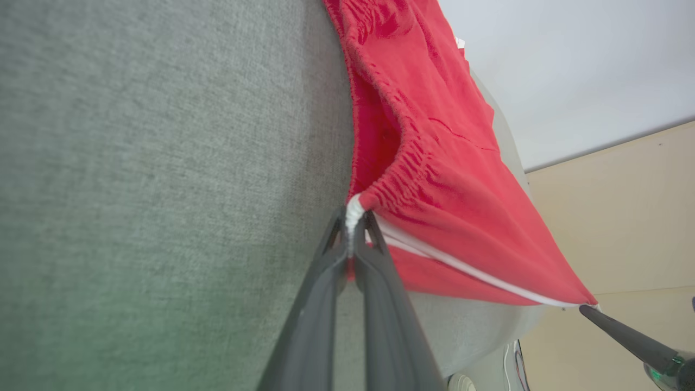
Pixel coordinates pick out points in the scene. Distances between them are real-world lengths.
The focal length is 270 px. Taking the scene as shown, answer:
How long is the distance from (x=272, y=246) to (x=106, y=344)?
61mm

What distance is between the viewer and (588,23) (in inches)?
22.03

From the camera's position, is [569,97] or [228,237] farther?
[569,97]

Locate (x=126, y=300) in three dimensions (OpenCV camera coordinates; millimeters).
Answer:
(-70, 29, 80)

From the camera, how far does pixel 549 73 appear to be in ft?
2.257

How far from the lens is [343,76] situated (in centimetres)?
16.3

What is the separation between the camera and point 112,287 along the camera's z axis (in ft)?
0.254

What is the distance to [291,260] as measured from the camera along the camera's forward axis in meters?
0.119

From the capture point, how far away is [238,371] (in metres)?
0.100

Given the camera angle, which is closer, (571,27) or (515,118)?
(571,27)

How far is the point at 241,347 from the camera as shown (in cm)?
10.2

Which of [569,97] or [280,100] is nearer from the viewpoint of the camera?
[280,100]

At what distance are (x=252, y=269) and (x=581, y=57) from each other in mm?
932

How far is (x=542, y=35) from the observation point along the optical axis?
592 mm

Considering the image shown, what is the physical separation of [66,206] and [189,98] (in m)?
0.053

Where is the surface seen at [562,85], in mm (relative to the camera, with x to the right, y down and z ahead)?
(616, -352, 728)

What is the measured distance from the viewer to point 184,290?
0.297 feet

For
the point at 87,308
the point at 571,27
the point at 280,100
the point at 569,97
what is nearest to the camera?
the point at 87,308

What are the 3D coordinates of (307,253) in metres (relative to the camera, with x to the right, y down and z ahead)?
(-0.020, 0.022, 0.125)

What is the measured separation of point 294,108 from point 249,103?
2.4cm

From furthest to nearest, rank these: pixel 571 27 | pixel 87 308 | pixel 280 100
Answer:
pixel 571 27 > pixel 280 100 > pixel 87 308

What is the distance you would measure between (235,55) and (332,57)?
65 mm

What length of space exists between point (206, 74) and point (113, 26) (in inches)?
1.23
